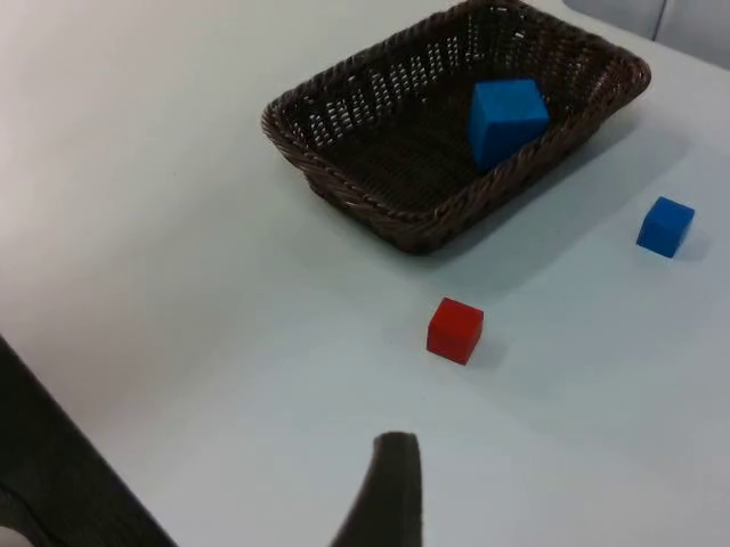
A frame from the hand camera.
Prompt: From where this photo was taken, how far away is the red block at (455, 331)?
Response: 456mm

Prompt: Is the camera closer to point (283, 166) than to the small blue block at (664, 226)? (yes/no)
Response: no

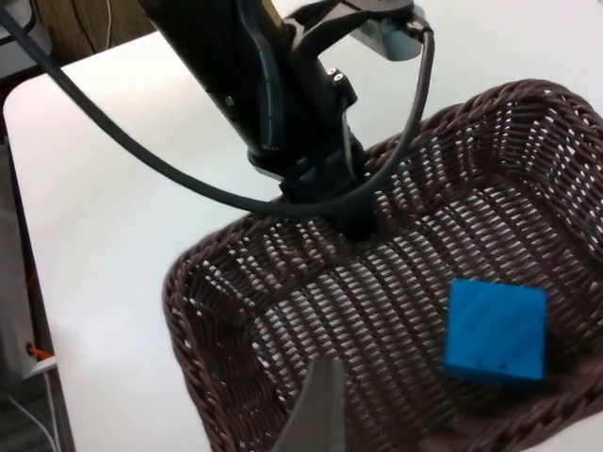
Prompt: From where this photo was taken, how far away is the white table at (114, 188)?
Response: 612mm

Prompt: Is the camera closer to the large blue block at (497, 330) than to the dark brown wicker basket at (236, 312)? (yes/no)
Response: yes

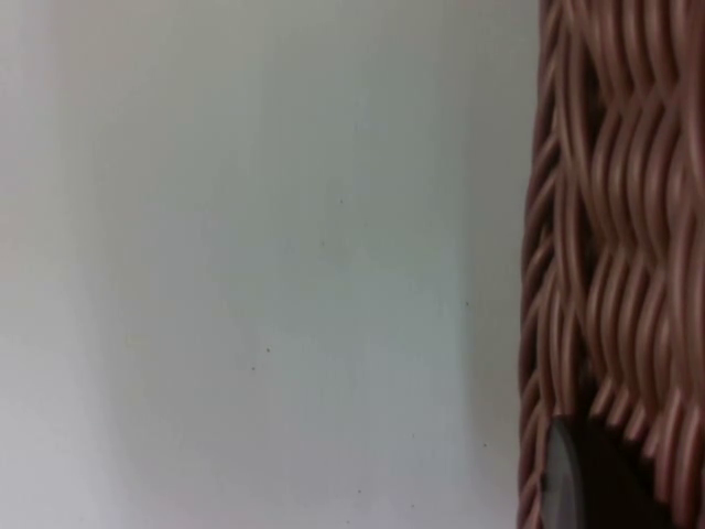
Prompt: From where this photo was taken, how far away is point (198, 119)?
Response: 232mm

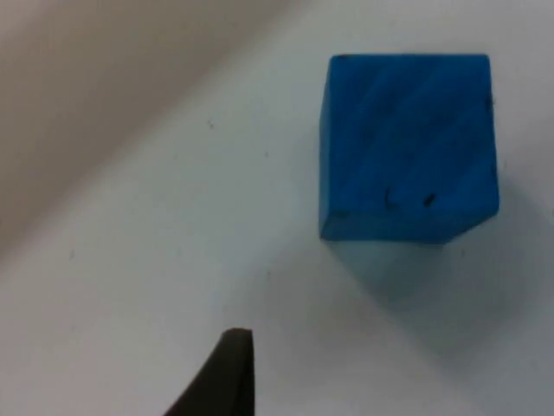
Prompt: From where this photo was taken, how far away is the block at (406, 146)?
Response: 148mm

